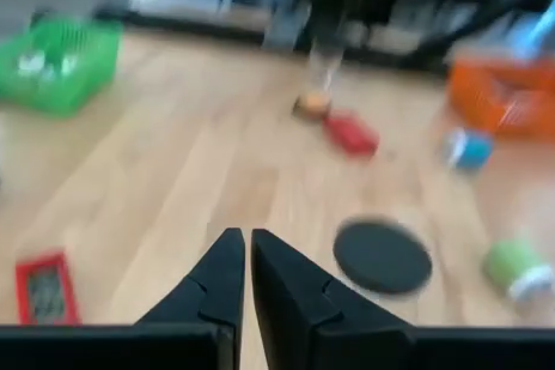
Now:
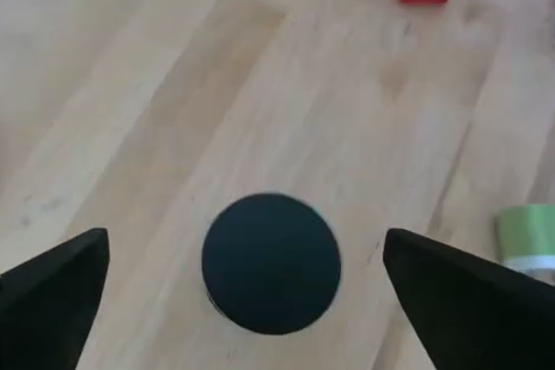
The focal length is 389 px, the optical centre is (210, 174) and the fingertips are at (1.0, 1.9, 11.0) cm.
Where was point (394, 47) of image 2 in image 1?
[356, 180]
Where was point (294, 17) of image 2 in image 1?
[285, 171]
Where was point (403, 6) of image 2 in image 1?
[351, 157]
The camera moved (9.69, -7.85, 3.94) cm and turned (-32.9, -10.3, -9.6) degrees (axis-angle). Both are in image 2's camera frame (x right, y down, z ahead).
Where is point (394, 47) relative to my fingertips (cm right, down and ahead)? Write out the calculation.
Match in image 1: (356, 180)
Lens distortion: small
Without the rotation = (356, 180) rotated by (32.9, 10.3, 9.6) degrees = (495, -40)
Parallax in x = 495 - 394 = 101 px
Pixels from centre = 495 - 210 = 285 px
Depth = (focal length * move right - pixels from centre * move ahead) / parallax = (389 * 9.69 - 285 * 3.94) / 101 = (3769.41 - 1122.9) / 101 = 2646.51 / 101 = 26.2 cm
Right of the camera = (x - centre x) * depth / focal length = (394 - 210) * 26.2 / 389 = 12.4 cm
Down from the camera = (y - centre y) * depth / focal length = (47 - 174) * 26.2 / 389 = -8.6 cm
From the fingertips = (right, down, depth) - fingertips = (12.4, -8.6, 26.2) - (1.0, 1.9, 11.0) = (11.4, -10.5, 15.2) cm
Is that point where the fingertips would close? no
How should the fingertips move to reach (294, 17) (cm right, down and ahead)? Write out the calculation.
Match in image 1: (285, 171)
Lens distortion: small
Without the rotation = (285, 171) rotated by (32.9, 10.3, 9.6) degrees = (407, -65)
Parallax in x = 407 - 294 = 113 px
Pixels from centre = 407 - 210 = 197 px
Depth = (focal length * move right - pixels from centre * move ahead) / parallax = (389 * 9.69 - 197 * 3.94) / 113 = (3769.41 - 776.18) / 113 = 2993.23 / 113 = 26.5 cm
Right of the camera = (x - centre x) * depth / focal length = (294 - 210) * 26.5 / 389 = 5.7 cm
Down from the camera = (y - centre y) * depth / focal length = (17 - 174) * 26.5 / 389 = -10.7 cm
From the fingertips = (right, down, depth) - fingertips = (5.7, -10.7, 26.5) - (1.0, 1.9, 11.0) = (4.7, -12.6, 15.5) cm
Is that point where the fingertips would close? no
